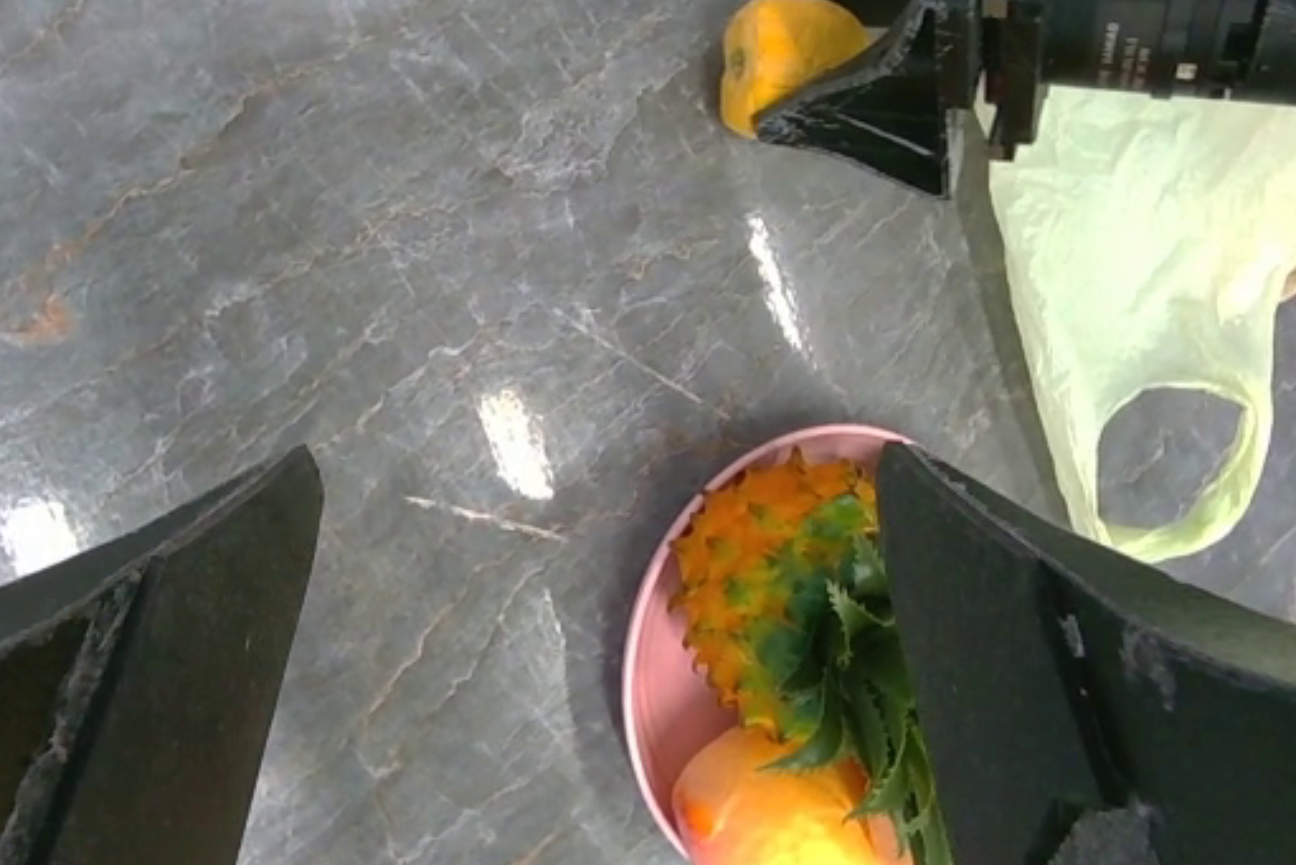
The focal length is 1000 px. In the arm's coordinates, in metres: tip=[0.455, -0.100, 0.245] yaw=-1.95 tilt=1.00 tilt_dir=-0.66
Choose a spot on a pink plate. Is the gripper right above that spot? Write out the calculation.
Pink plate: at (648, 673)
Going straight down, the gripper lands at: (354, 434)
Offset right in the picture ≈ 0.117 m
Offset up in the picture ≈ -0.099 m
Picture right, in the arm's axes = (cos(yaw), sin(yaw)) = (cos(-1.95), sin(-1.95)) = (-0.370, -0.929)
Picture up, in the arm's axes = (-sin(yaw), cos(yaw)) = (0.929, -0.370)
Move = offset right × picture right + offset up × picture up = 0.117 × (-0.370, -0.929) + (-0.099) × (0.929, -0.370) = (-0.135, -0.072) m
Goal = tip + move = (0.455, -0.100) + (-0.135, -0.072) = (0.320, -0.172) m
Distance to move = √((-0.135)² + (-0.072)²) = 0.153 m
Lined up (within 0.02 m)? 0.153 ≥ 0.02, so no
